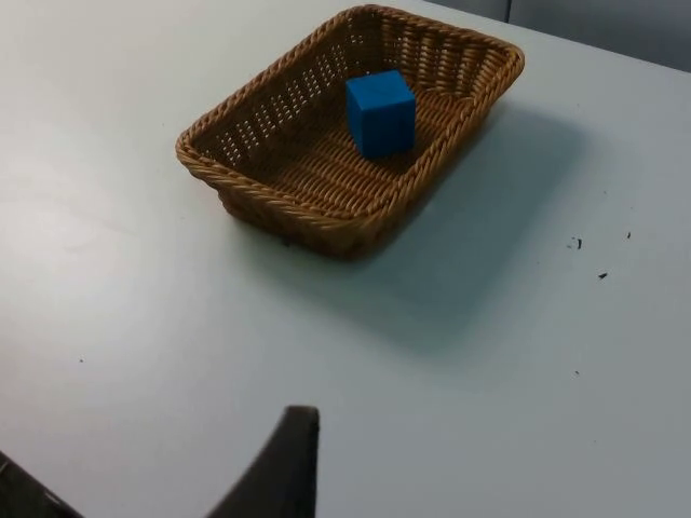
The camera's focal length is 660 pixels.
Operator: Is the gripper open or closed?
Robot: Can't tell from this view
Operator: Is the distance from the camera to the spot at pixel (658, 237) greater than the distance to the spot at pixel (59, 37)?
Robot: no
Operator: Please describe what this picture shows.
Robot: A brown wicker basket with a blue cube inside sits on a pale surface, with a few small dark specks nearby and blurry dark shapes at the bottom edge.
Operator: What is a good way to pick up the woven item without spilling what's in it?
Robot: Grip it firmly by the rim and keep it level as you lift.
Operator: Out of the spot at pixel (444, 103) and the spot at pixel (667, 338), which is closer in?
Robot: The spot at pixel (667, 338) sits closer.
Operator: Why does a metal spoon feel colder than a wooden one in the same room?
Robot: Metal conducts heat away from your hand faster than wood does.
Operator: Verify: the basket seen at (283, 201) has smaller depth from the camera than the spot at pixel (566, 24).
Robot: yes
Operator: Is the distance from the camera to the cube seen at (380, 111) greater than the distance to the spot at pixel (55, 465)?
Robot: yes
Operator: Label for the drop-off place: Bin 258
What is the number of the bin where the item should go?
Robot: The item should go in bin 258.
